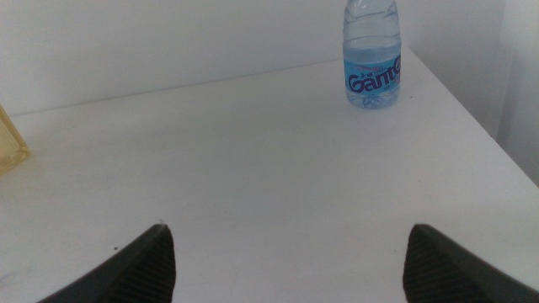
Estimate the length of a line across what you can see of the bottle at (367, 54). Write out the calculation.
True span ~ 6.3 cm
Edges: (344, 54), (400, 54)
Apparent span = 400 - 344 = 56 px
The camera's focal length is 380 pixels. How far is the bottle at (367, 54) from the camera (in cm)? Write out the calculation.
Distance from the camera = focal length * true span / apparent span = 380 * 6.3 / 56 = 42.8 cm
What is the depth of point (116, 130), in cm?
53.5
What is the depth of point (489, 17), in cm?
58.4
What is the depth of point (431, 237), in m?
0.104
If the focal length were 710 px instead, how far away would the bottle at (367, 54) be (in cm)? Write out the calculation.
Distance from the camera = focal length * true span / apparent span = 710 * 6.3 / 56 = 79.9 cm
